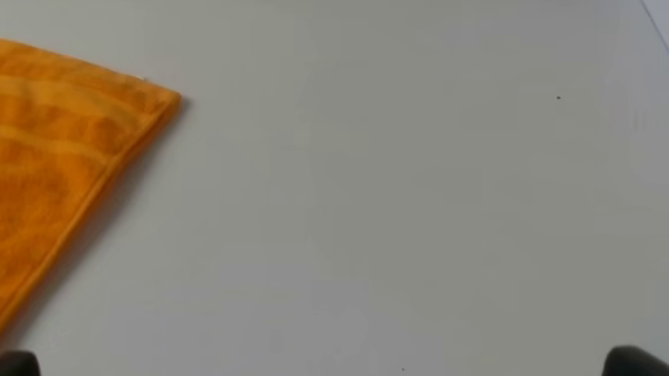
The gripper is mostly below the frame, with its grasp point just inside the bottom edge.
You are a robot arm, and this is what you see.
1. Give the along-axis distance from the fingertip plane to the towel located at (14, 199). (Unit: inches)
around 13.4 in
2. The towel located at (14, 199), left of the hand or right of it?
left
